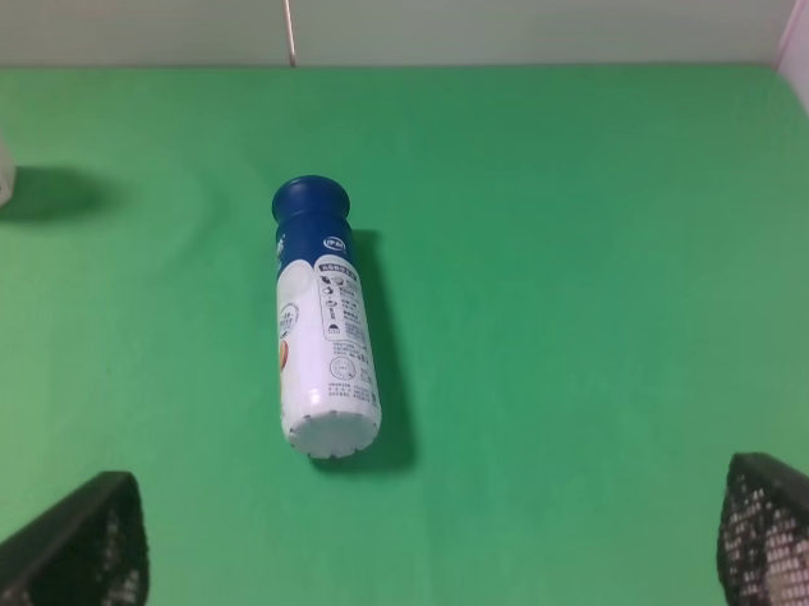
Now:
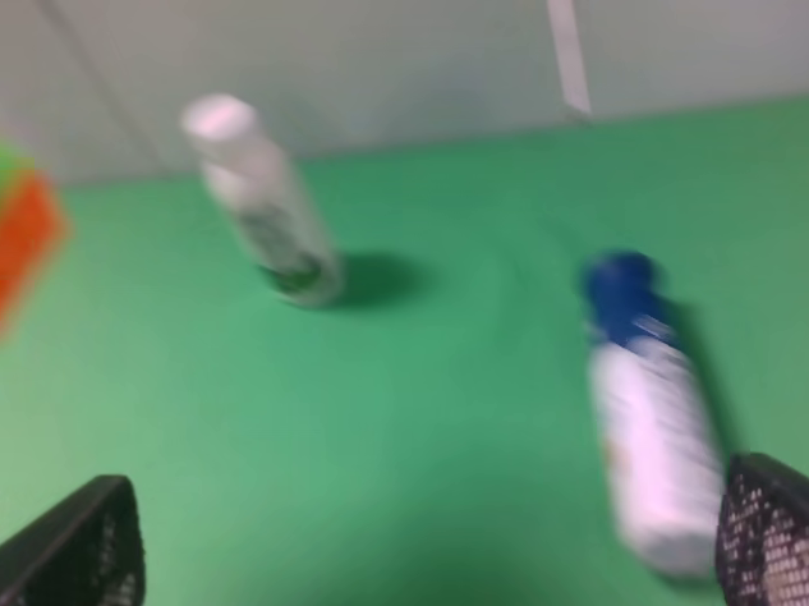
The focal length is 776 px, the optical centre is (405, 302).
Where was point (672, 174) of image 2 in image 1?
[368, 119]
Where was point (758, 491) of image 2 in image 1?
on the gripper
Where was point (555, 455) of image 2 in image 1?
[235, 365]
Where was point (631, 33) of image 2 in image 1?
out of view
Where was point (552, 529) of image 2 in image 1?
[225, 433]
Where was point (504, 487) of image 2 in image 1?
[180, 396]
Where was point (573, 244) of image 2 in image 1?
[271, 174]
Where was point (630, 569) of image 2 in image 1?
[296, 463]
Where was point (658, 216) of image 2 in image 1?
[352, 155]
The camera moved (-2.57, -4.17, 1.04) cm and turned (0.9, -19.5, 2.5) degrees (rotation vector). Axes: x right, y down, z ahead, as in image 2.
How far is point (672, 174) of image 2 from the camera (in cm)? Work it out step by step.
Same point in image 1: (368, 119)
Lens distortion: small
Corrected for the turn = (368, 119) rotated by (-0.9, 19.5, -2.5) degrees = (630, 121)
Shift in y = 121 - 174 = -53 px
Pixels from centre = 121 - 302 = -181 px
Depth = (focal length · move down - pixels from centre · move ahead) / shift = (776 · (-4.17) - (-181) · 1.04) / (-53) = (-3235.92 - (-188.24)) / (-53) = -3047.68 / (-53) = 57.5 cm
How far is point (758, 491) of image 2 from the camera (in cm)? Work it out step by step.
Same point in image 1: it moves with the camera, so can't triangulate
Estimated depth ≈ 10.7 cm
